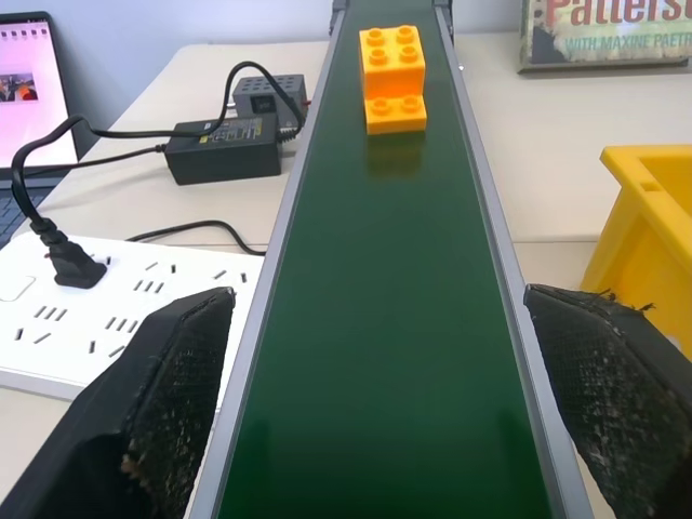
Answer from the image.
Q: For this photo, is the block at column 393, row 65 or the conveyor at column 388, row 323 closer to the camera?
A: the conveyor
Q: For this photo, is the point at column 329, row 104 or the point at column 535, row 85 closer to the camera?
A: the point at column 329, row 104
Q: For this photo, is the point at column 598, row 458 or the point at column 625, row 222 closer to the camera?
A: the point at column 598, row 458
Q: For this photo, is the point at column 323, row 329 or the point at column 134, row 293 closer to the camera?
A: the point at column 323, row 329
